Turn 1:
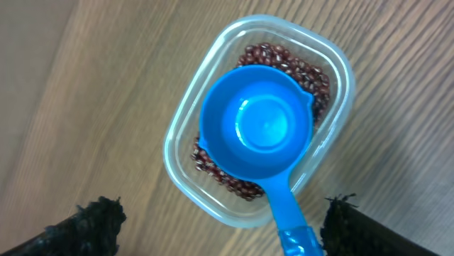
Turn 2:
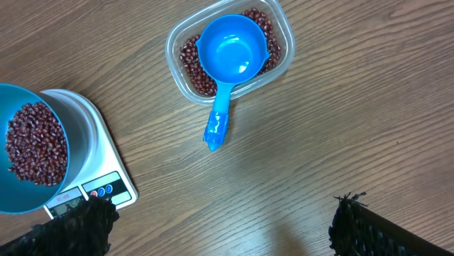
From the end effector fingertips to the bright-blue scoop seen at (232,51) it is 272 millimeters.
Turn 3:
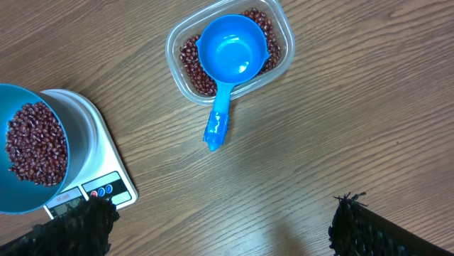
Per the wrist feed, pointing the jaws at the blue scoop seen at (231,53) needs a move up.
